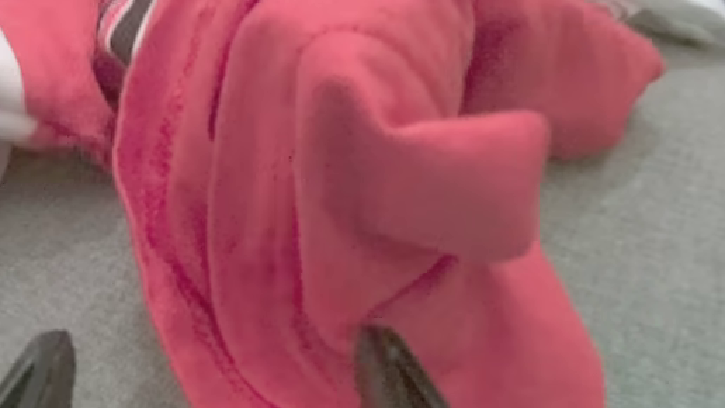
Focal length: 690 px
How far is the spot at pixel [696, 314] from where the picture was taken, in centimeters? 16.7 cm
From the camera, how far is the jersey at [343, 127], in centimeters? 9.4 cm
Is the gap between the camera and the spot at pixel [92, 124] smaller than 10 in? yes
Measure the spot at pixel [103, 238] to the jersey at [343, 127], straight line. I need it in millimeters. 89 mm
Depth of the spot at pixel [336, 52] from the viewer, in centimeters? 9.5 cm
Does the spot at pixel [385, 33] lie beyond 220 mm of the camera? no
